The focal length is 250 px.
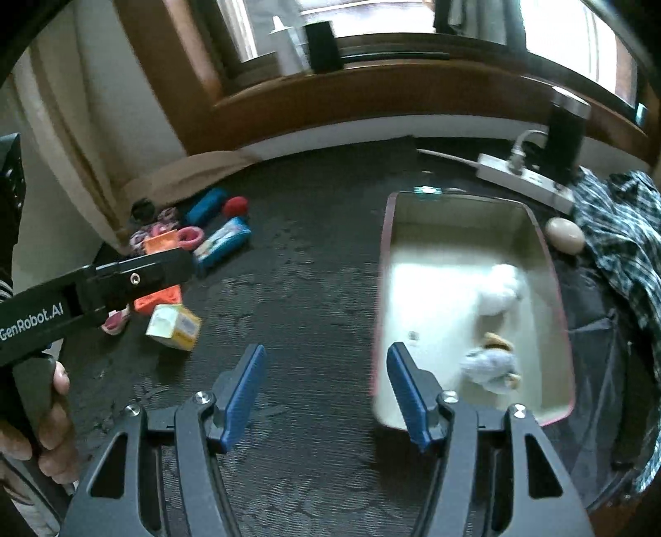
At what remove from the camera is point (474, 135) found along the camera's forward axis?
41.3 cm

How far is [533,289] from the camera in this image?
0.213 meters

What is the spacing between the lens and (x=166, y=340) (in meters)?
0.263

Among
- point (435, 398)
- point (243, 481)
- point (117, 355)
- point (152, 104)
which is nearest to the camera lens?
point (435, 398)

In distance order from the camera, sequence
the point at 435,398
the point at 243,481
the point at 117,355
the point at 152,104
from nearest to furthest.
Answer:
the point at 435,398, the point at 243,481, the point at 117,355, the point at 152,104

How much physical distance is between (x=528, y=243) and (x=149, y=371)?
52.0 cm

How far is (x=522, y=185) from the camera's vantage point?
295 mm

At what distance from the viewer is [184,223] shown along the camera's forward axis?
0.428 metres

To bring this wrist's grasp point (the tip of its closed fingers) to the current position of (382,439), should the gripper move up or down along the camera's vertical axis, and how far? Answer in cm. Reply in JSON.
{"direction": "down", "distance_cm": 10.4}

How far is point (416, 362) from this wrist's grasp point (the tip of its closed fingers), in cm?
13.1

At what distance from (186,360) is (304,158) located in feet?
1.369

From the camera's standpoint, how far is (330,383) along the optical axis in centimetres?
23.0

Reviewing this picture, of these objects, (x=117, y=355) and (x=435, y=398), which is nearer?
(x=435, y=398)

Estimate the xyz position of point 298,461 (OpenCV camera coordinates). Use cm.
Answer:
(-2.5, 16.7, 19.1)

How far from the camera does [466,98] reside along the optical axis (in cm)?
34.9

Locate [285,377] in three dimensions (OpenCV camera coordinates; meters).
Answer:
(-0.041, 0.097, 0.242)

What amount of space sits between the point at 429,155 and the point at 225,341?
0.442 m

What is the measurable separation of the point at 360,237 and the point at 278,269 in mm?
112

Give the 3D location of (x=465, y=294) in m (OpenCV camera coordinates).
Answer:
(0.151, 0.014, 0.244)

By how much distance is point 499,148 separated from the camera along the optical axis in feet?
1.248

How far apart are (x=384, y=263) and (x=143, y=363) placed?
13.90 inches

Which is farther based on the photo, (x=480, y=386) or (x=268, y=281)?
(x=268, y=281)

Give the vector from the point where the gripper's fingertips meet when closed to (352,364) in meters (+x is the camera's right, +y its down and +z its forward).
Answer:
(0.025, 0.044, 0.107)

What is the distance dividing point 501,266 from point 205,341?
0.343 m

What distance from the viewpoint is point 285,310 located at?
0.941ft

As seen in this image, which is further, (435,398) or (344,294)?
(344,294)

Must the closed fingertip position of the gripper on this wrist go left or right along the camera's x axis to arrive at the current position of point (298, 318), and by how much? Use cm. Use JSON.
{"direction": "left", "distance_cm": 3.1}
